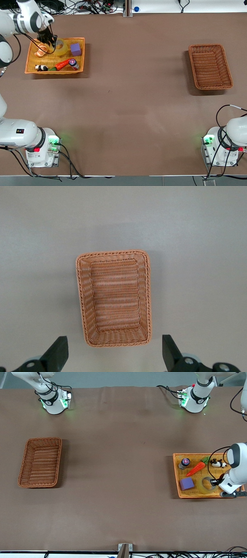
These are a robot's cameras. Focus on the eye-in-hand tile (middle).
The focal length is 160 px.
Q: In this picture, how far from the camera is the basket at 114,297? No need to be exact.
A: 0.60 m.
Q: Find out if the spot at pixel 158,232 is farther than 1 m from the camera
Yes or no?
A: No.
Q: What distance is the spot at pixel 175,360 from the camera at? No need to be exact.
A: 0.11 m.
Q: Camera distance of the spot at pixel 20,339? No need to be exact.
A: 0.64 m.
